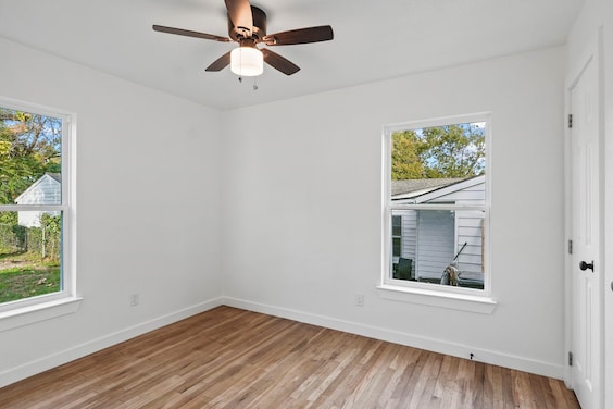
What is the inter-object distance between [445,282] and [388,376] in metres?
1.06

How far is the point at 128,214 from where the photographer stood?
10.6 feet

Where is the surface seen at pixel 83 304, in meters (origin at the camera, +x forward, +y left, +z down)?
(2.86, 1.99, 0.89)

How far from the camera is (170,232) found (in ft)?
12.0

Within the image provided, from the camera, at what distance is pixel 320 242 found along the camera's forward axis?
362cm

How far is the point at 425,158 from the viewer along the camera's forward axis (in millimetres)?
3178

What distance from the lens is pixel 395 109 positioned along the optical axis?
3205 millimetres

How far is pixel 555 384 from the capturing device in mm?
2432

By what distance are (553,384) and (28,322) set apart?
13.2 feet

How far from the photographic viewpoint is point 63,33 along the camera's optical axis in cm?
233

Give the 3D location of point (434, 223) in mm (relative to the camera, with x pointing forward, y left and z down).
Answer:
(3138, -1223, 183)

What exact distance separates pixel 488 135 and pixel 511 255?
1.04 meters

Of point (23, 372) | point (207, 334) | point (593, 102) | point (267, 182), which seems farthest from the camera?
point (267, 182)

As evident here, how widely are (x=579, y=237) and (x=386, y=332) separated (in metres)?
1.79

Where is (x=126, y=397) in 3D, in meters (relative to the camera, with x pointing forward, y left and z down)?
(2.24, 1.26, 1.34)

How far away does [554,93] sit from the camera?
255 cm

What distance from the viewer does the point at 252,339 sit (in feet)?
10.6

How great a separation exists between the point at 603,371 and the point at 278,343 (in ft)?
7.80

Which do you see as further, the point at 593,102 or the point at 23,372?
the point at 23,372

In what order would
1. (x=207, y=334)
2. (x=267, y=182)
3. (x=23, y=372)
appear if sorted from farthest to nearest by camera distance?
(x=267, y=182) → (x=207, y=334) → (x=23, y=372)

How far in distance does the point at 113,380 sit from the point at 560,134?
3.91m

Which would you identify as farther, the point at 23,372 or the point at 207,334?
the point at 207,334
